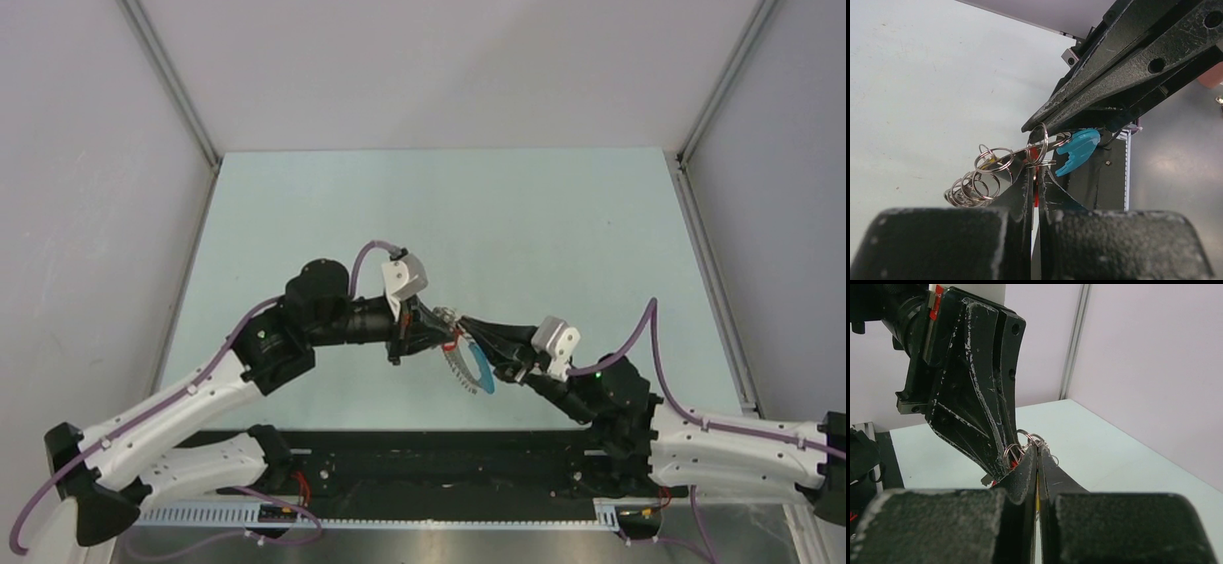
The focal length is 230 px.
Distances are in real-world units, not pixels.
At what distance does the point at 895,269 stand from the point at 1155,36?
0.460ft

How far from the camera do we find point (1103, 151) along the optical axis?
1.612 feet

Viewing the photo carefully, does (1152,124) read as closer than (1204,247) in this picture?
No

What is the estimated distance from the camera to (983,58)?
56.0 centimetres

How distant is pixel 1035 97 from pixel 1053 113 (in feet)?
1.332

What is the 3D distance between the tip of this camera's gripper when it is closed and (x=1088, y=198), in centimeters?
31.6

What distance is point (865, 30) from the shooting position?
531mm

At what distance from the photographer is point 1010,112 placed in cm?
50.0

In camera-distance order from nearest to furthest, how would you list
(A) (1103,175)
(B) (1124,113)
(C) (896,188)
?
(B) (1124,113)
(C) (896,188)
(A) (1103,175)

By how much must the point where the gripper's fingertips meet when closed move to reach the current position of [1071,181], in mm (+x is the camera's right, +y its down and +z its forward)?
(67, 60, 296)

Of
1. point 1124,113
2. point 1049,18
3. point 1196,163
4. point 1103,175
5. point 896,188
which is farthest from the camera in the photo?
point 1049,18

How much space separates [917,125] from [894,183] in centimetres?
11.8

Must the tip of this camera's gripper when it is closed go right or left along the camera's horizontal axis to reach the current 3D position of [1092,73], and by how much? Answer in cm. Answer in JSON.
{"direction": "right", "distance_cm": 3.3}

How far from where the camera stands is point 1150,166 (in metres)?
0.500

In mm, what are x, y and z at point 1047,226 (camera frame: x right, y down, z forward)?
(2, 16, 44)

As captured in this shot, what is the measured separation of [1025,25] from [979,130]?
37.6cm

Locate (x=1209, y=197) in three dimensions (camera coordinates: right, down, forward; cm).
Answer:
(37.3, 12.2, 49.3)

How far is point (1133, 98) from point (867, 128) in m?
0.467

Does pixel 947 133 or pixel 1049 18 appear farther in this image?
pixel 1049 18

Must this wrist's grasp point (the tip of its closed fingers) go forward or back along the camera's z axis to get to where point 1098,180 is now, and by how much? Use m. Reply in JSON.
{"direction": "forward", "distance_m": 0.307}

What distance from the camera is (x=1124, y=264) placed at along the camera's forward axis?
0.030 m

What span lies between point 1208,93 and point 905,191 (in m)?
0.809

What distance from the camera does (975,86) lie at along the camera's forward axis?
0.516 meters

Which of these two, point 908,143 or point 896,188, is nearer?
point 896,188

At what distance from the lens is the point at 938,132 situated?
44.5 centimetres

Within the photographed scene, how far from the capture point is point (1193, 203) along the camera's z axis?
47.7 cm

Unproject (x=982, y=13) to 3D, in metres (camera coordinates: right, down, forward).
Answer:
(-0.159, -0.365, 0.642)
